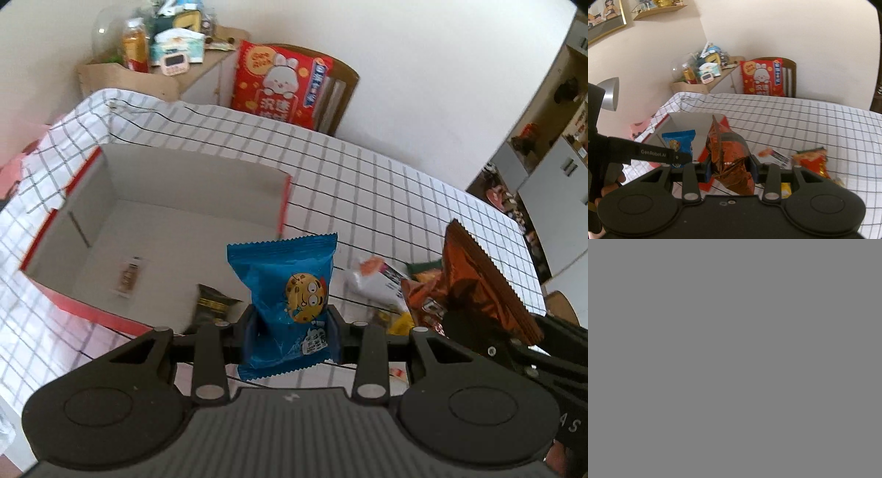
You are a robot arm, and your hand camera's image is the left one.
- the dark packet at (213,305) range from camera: 294 millimeters
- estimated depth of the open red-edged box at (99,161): 295 millimeters
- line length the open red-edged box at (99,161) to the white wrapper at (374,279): 408 millimeters
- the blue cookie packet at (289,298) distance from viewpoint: 134 millimeters
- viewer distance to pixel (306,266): 144 millimeters
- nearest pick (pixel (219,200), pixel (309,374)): pixel (309,374)
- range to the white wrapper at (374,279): 351 millimeters
